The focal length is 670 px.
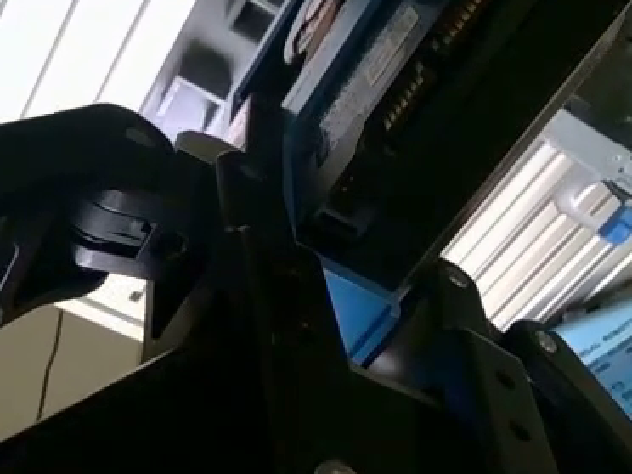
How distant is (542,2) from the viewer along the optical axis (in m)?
0.10

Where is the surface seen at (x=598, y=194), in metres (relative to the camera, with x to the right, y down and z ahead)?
(0.153, -0.023, 0.365)

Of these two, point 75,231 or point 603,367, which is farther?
point 603,367

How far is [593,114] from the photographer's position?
348 mm

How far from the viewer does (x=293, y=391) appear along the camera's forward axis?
0.07 meters

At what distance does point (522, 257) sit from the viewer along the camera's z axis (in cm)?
56.6

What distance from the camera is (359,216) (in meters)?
0.12

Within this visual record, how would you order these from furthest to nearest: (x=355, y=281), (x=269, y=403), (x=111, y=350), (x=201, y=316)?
(x=111, y=350), (x=355, y=281), (x=201, y=316), (x=269, y=403)

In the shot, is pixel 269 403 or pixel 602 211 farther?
pixel 602 211

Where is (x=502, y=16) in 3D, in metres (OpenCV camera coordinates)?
(0.029, -0.034, 0.103)

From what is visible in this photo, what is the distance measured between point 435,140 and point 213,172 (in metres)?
0.04

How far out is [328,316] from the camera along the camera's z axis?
0.09m

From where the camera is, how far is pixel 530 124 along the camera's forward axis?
0.11 metres

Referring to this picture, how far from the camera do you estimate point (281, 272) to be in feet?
0.30

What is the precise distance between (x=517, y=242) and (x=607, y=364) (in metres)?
0.14

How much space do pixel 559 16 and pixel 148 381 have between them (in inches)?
3.13

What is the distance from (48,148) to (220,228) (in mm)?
27

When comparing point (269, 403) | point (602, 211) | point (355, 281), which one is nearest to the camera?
point (269, 403)

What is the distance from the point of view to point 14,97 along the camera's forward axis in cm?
46.0

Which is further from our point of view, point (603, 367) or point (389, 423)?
point (603, 367)

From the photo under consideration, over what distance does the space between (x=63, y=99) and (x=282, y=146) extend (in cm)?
37.8

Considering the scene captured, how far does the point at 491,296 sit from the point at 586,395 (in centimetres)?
49.1

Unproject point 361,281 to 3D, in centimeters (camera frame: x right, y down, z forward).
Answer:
(0.8, 0.8, 12.1)
